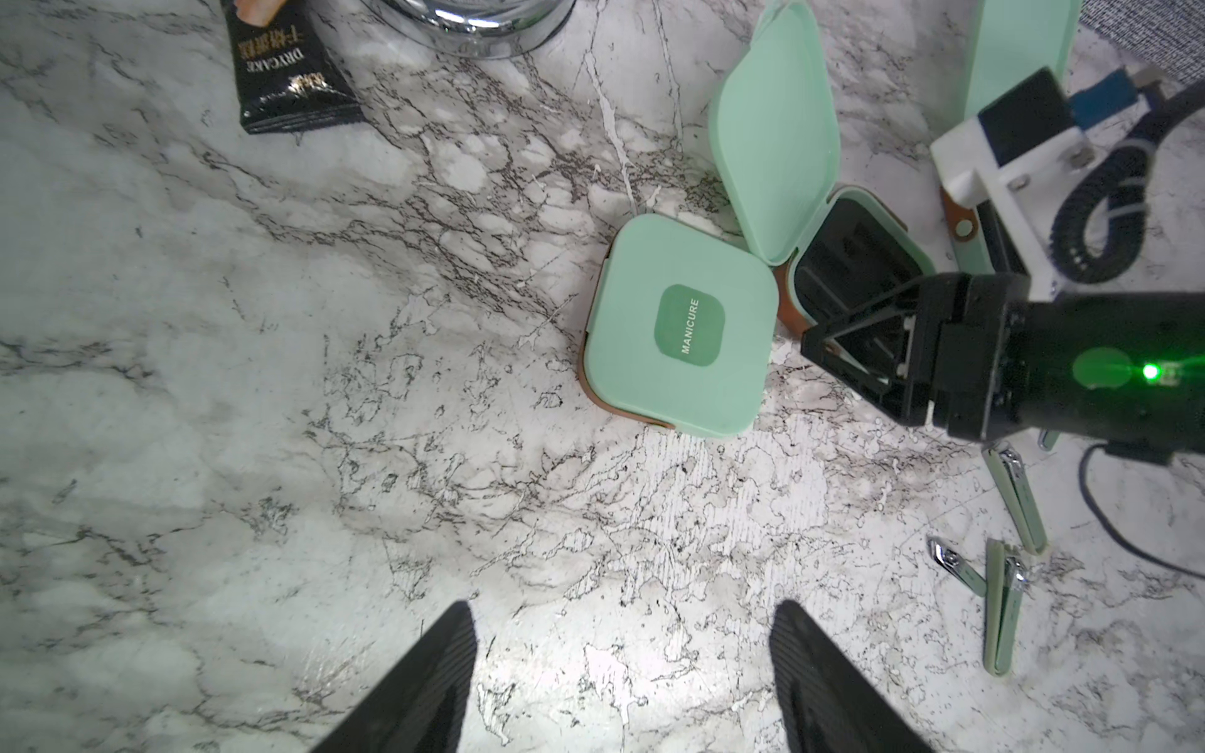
**Question:** On a centred gripper, which side is a bumper pad against the black packet @ <287, 80> least needed, left or right?
A: right
B: left
**Answer:** A: right

**Question:** Say someone nudges the open case @ <848, 261> straight toward the middle of the picture. Would it slide left or right?
A: left
B: right
**Answer:** A: left

**Question:** A person stands in front of the camera, facing it. Which of their hands, left or right, is farther from the open case @ <848, 261>?
A: left
B: right
**Answer:** B: right

